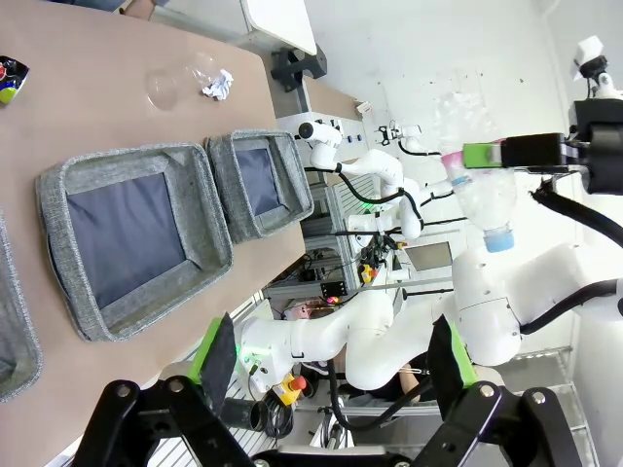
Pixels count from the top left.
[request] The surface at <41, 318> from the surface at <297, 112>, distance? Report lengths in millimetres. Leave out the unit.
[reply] 1652
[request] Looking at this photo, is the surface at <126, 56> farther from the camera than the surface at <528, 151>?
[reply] Yep.
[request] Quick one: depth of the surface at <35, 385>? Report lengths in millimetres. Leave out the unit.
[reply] 296
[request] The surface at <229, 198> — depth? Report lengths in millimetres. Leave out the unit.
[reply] 666
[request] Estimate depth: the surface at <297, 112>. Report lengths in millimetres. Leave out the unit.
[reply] 1776
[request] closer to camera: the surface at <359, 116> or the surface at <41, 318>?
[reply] surface at <41, 318>
